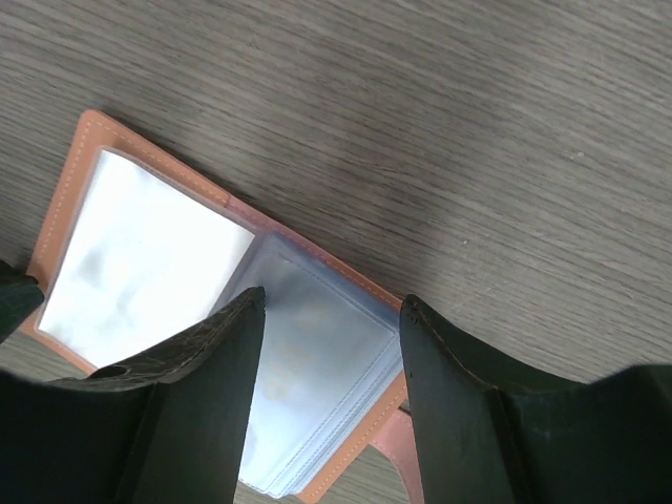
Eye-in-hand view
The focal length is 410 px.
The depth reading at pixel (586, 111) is 137 millimeters.
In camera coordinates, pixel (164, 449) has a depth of 66 millimeters.
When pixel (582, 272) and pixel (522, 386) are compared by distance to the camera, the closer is pixel (522, 386).
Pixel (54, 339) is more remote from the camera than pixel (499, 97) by 36 millimeters.
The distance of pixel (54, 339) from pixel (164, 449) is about 144 millimeters.
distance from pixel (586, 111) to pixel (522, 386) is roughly 113 millimeters
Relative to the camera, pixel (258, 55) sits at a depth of 141 millimeters.
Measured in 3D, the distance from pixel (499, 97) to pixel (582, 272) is 71 millimeters.
